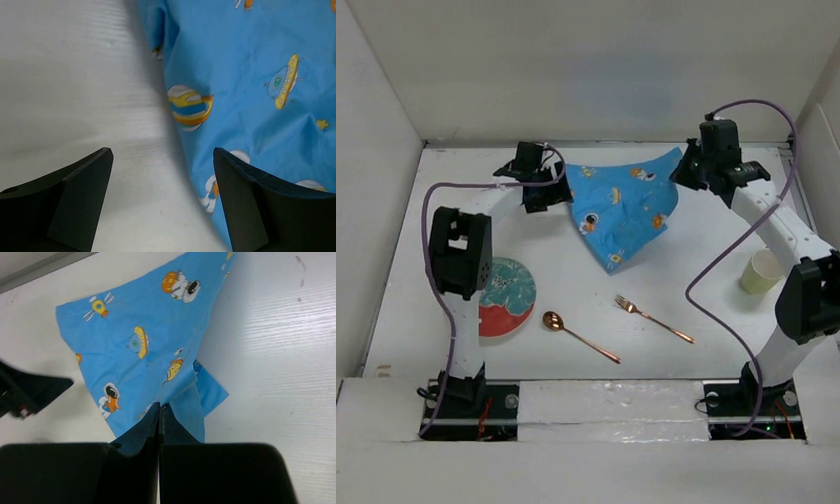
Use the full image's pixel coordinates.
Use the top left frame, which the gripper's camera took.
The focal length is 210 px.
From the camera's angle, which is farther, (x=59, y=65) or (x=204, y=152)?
(x=204, y=152)

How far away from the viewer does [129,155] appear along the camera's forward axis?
17.4cm

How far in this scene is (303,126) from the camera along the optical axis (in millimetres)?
229

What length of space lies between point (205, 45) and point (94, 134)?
0.106 m

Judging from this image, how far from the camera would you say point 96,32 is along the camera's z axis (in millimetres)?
138

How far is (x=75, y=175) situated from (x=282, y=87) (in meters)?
0.207

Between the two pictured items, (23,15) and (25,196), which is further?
(23,15)

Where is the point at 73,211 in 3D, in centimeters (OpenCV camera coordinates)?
(-4.3, 3.7, 9.1)

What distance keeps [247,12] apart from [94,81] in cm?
13.2

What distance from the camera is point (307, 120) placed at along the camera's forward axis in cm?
22.9

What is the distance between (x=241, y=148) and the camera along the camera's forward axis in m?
0.202

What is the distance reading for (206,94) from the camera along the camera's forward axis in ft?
0.509

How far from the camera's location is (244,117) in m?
0.201

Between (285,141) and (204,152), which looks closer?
(204,152)

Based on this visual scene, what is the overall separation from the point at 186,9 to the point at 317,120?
198 mm

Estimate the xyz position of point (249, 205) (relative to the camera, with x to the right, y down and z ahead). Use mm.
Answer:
(32, 31, 83)

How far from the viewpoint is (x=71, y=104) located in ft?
0.477

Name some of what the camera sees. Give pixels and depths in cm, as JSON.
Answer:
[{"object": "tabletop", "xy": [79, 89], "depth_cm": 14.4}]
